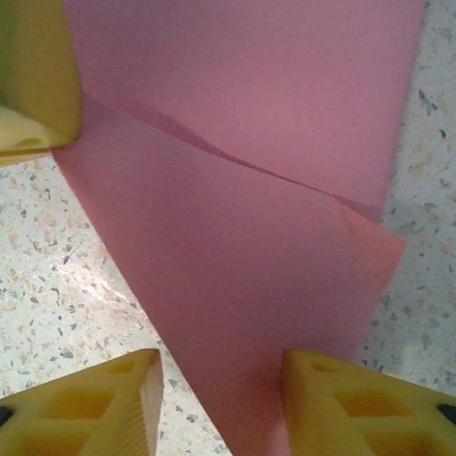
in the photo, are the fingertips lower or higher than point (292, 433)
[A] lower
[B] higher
B
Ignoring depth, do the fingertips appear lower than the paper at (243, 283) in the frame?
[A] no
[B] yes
B
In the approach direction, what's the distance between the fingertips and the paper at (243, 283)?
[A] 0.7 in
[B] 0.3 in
A
